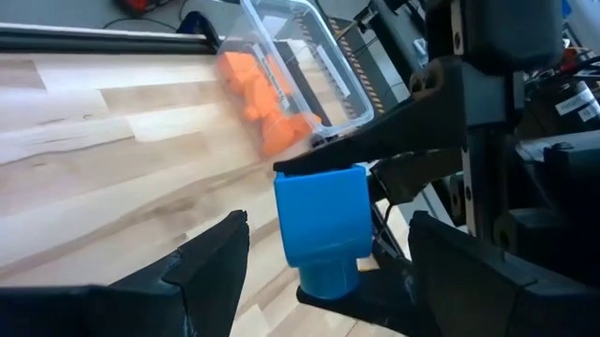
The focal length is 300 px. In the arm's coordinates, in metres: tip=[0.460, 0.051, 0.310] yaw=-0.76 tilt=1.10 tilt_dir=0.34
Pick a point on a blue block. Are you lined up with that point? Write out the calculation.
Blue block: at (322, 227)
Spot straight below the gripper: (330, 224)
Error right in the picture ≈ -0.007 m
Error up in the picture ≈ -0.004 m
Picture right, in the arm's axes = (cos(yaw), sin(yaw)) = (cos(-0.76), sin(-0.76)) = (0.725, -0.689)
Picture up, in the arm's axes = (-sin(yaw), cos(yaw)) = (0.689, 0.725)
Move = error right · picture right + error up · picture up = -0.007 · (0.725, -0.689) + (-0.004) · (0.689, 0.725) = (-0.008, 0.002) m
Target = tip + move = (0.460, 0.051) + (-0.008, 0.002) = (0.452, 0.053) m
Distance to move = √((-0.008)² + 0.002²) = 0.008 m
Lined up (within 0.02 m)? 0.008 < 0.02, so yes
